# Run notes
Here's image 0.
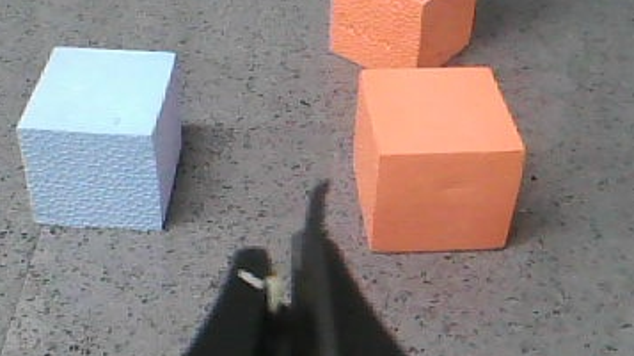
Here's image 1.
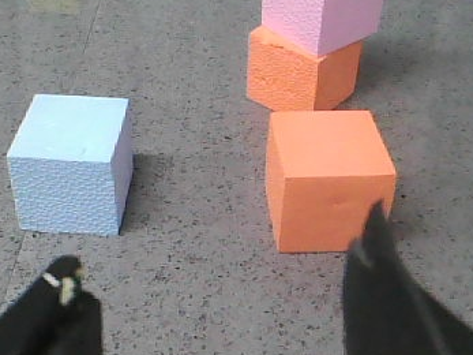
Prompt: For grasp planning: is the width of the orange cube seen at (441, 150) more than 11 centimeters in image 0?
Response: no

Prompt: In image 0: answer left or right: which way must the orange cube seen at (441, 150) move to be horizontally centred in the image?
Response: left

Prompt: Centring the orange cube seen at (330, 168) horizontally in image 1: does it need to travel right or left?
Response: left

